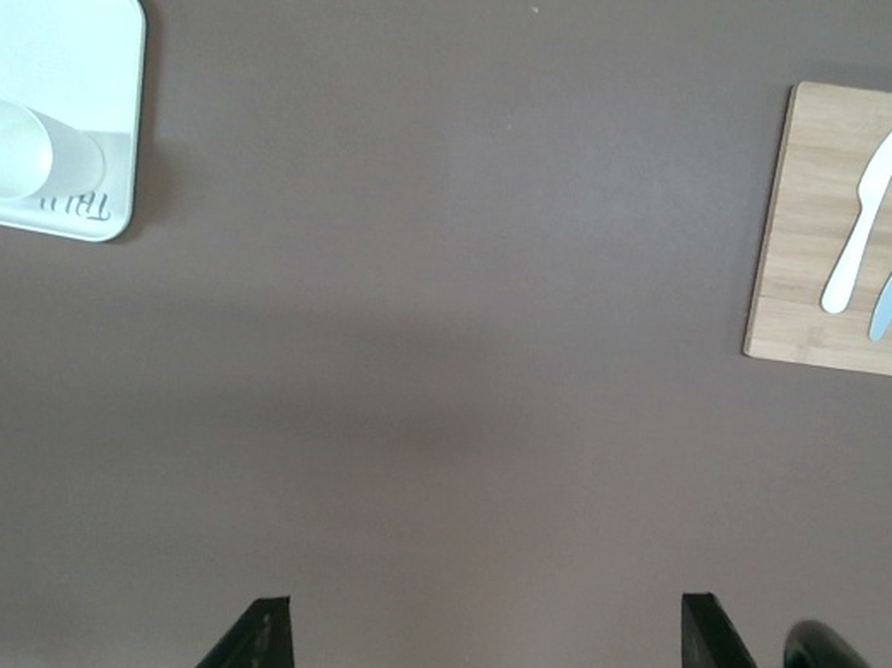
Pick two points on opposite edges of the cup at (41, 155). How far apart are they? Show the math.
Physical size: about 6.2 cm
Endpoints: (41, 113), (41, 195)
Size in the image = 195 - 113 = 82 px
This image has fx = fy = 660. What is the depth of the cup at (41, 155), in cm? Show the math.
Distance from the camera = focal length * physical size / size in the image = 660 * 6.2 / 82 = 49.9 cm
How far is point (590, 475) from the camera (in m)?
0.63
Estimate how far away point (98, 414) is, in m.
0.62
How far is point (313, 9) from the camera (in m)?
0.56
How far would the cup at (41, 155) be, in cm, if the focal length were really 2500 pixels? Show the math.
Distance from the camera = focal length * physical size / size in the image = 2500 * 6.2 / 82 = 189.0 cm
